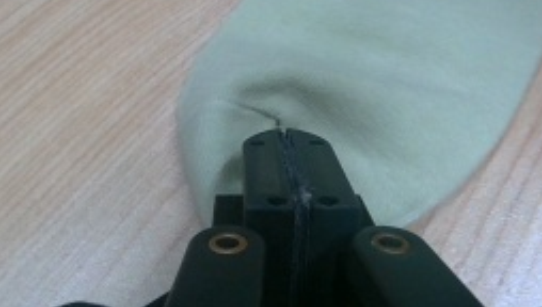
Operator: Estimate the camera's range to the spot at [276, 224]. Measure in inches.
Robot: approximately 3.0 inches
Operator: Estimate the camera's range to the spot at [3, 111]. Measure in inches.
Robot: approximately 5.0 inches
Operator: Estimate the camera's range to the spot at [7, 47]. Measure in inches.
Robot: approximately 5.3 inches
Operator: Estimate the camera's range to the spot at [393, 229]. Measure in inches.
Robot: approximately 3.0 inches
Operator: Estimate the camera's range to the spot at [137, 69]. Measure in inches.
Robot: approximately 5.2 inches
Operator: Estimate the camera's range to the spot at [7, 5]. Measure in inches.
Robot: approximately 5.6 inches
